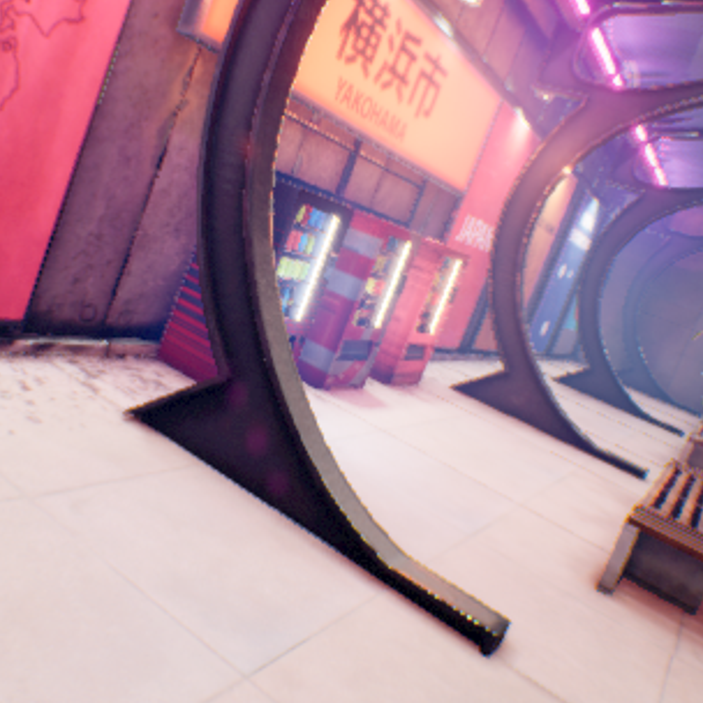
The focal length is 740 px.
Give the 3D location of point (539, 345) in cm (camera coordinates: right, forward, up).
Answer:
(510, 2088, 26)

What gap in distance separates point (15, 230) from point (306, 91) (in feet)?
10.9

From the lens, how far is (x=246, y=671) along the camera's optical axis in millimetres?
3277

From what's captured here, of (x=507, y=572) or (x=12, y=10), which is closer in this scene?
(x=12, y=10)

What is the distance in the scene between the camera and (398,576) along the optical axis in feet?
14.7

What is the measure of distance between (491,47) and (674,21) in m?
21.8

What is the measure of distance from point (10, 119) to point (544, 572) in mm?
5047

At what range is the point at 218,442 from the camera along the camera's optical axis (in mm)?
5165

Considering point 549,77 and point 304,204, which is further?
point 549,77

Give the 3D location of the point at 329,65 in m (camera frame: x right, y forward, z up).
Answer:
(-0.24, 7.35, 2.95)

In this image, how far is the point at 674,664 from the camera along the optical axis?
5154 mm

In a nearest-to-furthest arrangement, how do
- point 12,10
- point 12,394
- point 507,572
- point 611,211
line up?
point 12,10, point 12,394, point 507,572, point 611,211

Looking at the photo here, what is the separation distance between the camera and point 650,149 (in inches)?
733

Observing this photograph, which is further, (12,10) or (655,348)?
(655,348)

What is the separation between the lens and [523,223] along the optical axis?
1137 centimetres

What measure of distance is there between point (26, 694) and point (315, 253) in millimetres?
5298

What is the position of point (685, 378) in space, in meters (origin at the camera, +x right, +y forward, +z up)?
(10.70, 25.02, -0.71)

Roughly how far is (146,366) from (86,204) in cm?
166

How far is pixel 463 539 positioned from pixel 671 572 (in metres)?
1.80

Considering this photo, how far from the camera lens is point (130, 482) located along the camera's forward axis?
4484 millimetres

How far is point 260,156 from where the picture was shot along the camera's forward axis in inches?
199

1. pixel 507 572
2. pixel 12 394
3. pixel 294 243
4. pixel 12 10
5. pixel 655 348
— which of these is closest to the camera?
pixel 12 10

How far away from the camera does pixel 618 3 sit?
35.2 ft
